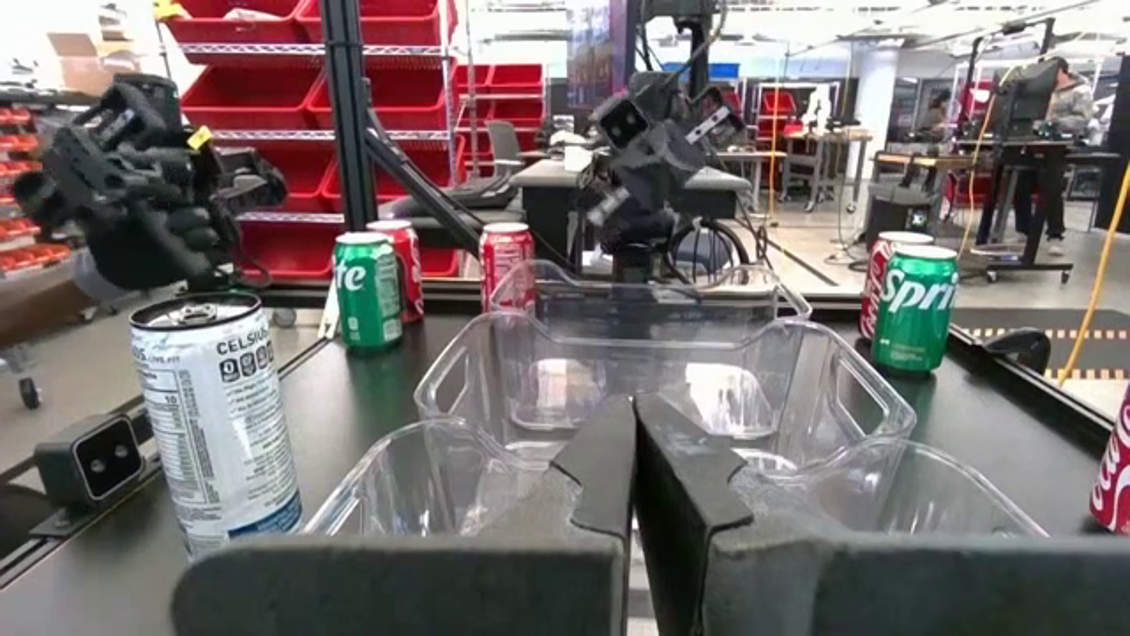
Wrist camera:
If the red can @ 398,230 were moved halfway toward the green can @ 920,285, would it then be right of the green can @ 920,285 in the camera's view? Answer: No
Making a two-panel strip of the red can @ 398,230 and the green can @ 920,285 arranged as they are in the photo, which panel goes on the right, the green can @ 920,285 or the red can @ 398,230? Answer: The green can
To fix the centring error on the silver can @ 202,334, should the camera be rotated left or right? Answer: Left
